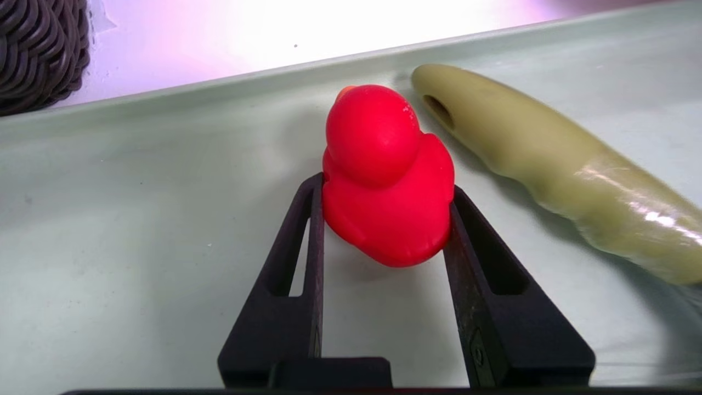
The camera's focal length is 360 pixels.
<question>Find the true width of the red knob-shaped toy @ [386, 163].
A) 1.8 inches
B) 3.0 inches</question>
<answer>A</answer>
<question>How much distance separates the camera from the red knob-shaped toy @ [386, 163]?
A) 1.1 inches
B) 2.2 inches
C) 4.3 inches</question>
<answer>C</answer>
